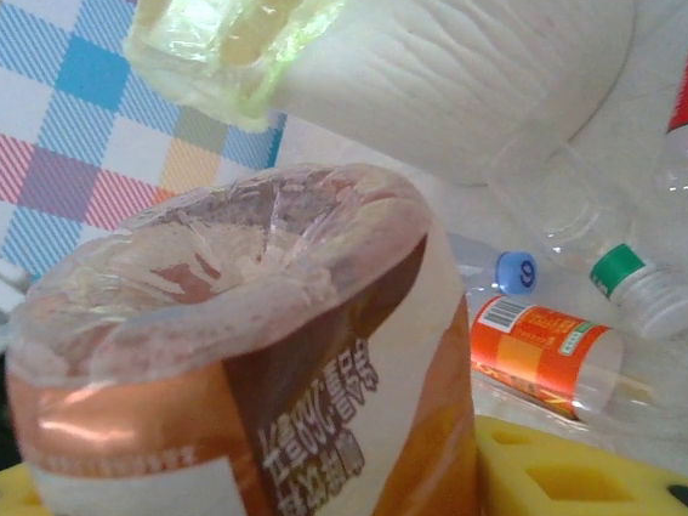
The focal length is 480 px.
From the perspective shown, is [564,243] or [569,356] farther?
[564,243]

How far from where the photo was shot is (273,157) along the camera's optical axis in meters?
0.87

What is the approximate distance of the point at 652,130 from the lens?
334 millimetres

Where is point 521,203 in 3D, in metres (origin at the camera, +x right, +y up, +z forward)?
(0.146, 0.045, 0.399)

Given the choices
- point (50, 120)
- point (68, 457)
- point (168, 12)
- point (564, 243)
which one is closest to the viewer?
point (68, 457)

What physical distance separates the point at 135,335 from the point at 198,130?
794 millimetres

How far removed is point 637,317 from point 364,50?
21.4 cm

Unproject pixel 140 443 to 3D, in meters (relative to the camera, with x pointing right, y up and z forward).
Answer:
(-0.019, -0.018, 0.044)

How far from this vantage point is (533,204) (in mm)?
389

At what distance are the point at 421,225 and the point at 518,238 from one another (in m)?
0.35

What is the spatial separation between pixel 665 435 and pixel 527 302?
105 millimetres

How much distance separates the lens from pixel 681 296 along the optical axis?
0.26 metres

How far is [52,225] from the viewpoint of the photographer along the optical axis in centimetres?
64.9

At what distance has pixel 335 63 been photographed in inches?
10.70

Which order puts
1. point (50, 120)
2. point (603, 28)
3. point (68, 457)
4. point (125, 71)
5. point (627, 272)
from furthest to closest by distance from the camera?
1. point (125, 71)
2. point (50, 120)
3. point (603, 28)
4. point (627, 272)
5. point (68, 457)

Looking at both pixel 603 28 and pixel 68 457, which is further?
pixel 603 28

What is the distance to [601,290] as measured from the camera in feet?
0.97

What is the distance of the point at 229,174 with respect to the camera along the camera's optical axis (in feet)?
2.68

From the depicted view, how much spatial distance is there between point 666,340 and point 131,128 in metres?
0.72

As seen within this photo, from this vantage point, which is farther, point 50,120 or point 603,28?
point 50,120

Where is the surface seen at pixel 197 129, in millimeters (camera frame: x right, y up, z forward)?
(-244, 214, 779)

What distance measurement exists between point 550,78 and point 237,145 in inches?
23.45

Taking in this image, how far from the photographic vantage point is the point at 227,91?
28.7 centimetres
